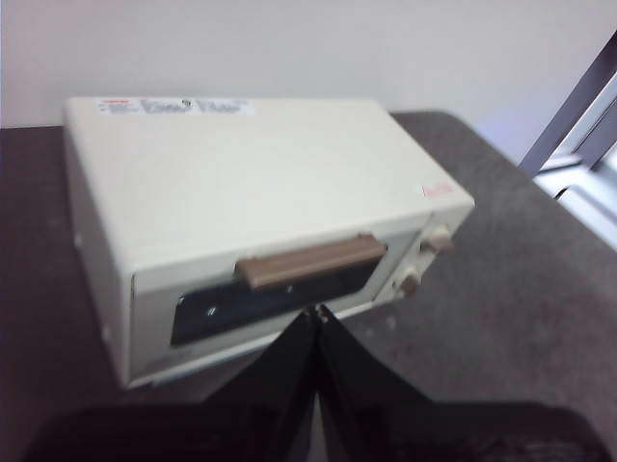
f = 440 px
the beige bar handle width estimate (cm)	2.7
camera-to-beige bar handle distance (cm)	35.8
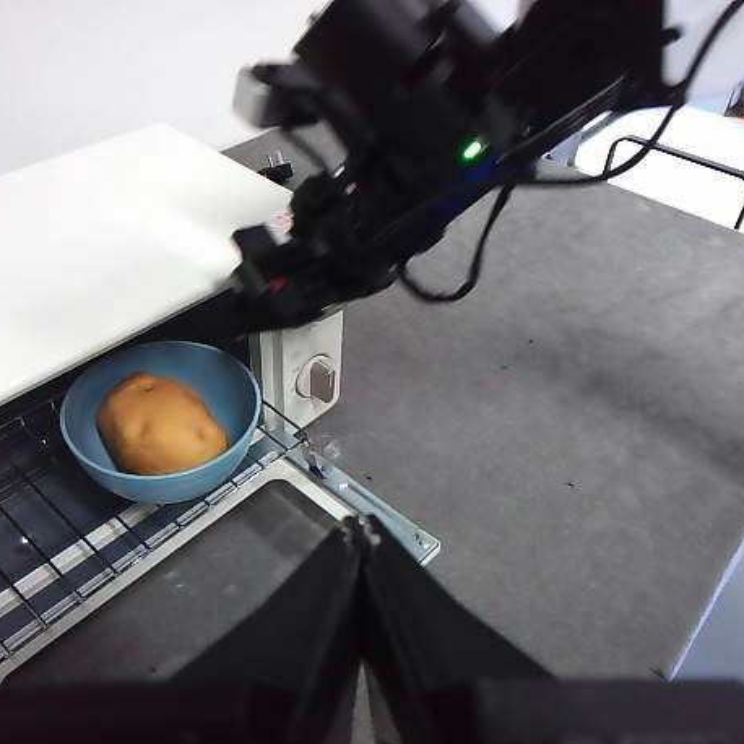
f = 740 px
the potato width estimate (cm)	6.5
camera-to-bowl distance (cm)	50.6
